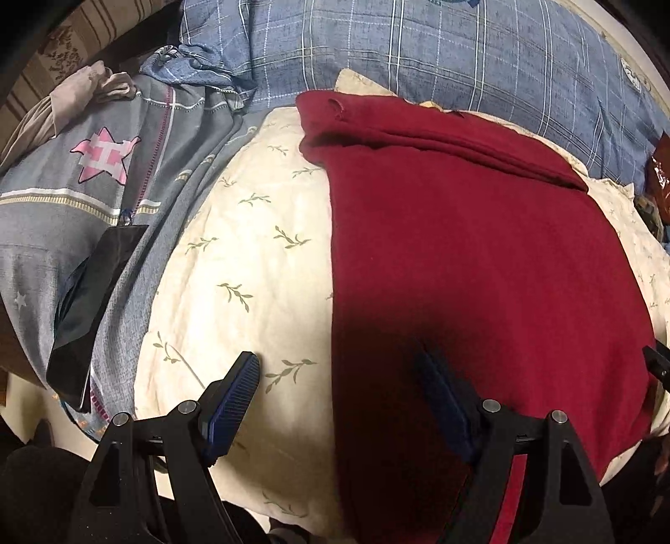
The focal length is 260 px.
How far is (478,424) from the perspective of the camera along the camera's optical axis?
0.061 m

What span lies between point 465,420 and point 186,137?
371 millimetres

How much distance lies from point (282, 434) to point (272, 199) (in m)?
0.145

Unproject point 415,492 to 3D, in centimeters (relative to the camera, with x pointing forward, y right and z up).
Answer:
(7.8, 3.2, -8.8)

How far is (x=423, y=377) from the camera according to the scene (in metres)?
0.099

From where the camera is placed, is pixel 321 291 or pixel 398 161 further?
pixel 398 161

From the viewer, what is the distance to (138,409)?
0.314 ft

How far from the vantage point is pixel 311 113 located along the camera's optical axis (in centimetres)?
21.1

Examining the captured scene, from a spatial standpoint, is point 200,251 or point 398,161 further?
point 398,161

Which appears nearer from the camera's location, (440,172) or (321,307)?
(321,307)

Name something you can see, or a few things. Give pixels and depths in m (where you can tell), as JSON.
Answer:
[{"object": "cream leaf-print cushion", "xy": [251, 250], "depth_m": 0.146}, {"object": "grey star-print pillow", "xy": [84, 176]}, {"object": "blue plaid duvet", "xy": [418, 50]}, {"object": "dark red garment", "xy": [481, 250], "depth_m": 0.141}]

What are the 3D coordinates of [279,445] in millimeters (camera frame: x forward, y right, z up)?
(98, -26, -72)

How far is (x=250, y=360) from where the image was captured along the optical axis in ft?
0.337

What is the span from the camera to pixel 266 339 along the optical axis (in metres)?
0.122

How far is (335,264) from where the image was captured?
134 millimetres

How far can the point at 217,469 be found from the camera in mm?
89

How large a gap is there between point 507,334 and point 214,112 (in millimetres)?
444

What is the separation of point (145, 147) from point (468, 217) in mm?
338
